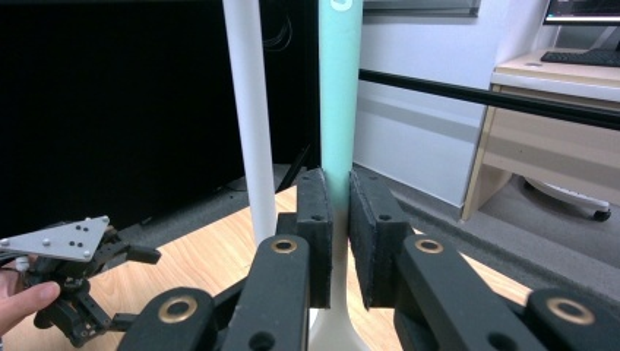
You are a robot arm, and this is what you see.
[INFO] nearer item, the desk @ column 556, row 138 vs the pole @ column 249, row 110: The pole
[INFO] camera range to pixel column 104, row 132: 1.24 meters
[INFO] viewer distance to pixel column 433, row 101: 1.44 meters
[INFO] pixel column 108, row 136 depth (from camera): 1.25 meters
[INFO] the teal handle @ column 339, row 88 z distance from camera: 0.09 meters
[INFO] pixel column 184, row 202 depth (from camera): 1.62 meters
[INFO] pixel column 41, row 72 observed depth: 1.04 meters
